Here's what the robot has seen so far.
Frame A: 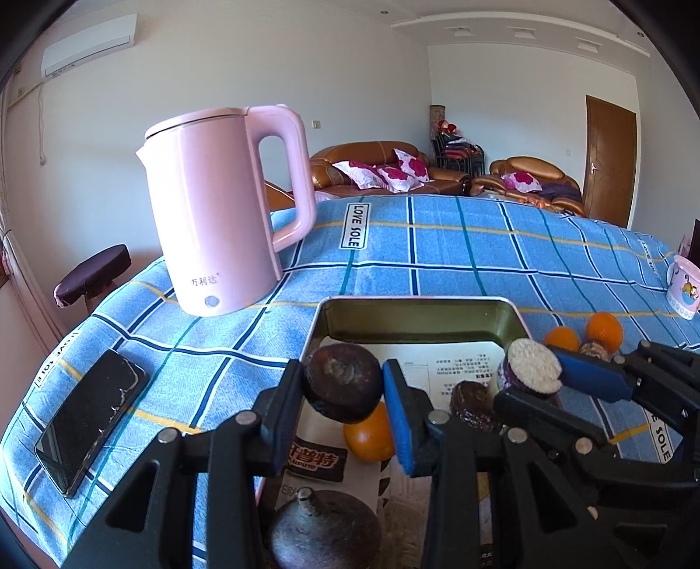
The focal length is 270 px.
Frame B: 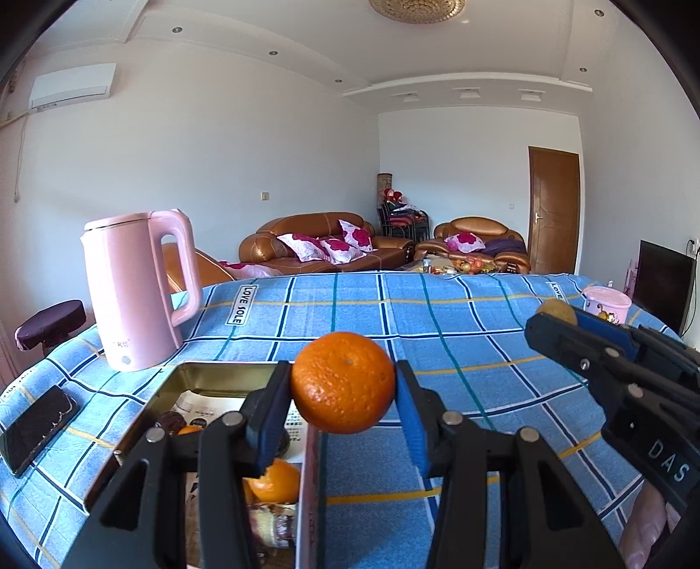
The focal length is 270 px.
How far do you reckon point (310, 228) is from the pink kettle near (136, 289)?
105.8 in

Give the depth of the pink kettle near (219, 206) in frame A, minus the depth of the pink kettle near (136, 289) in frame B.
-2.0 in

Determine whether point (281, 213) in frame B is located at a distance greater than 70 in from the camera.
Yes

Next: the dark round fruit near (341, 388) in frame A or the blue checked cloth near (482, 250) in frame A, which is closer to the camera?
The dark round fruit

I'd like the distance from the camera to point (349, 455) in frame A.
5.5 in

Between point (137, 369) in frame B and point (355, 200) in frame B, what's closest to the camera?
Point (137, 369) in frame B

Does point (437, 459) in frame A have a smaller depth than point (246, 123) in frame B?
Yes

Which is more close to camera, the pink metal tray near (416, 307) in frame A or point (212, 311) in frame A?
The pink metal tray near (416, 307) in frame A

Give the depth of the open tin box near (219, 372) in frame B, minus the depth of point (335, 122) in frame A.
-85.5 in

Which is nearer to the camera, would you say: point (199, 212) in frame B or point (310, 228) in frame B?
Point (199, 212) in frame B

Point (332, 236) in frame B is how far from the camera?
120.1 in

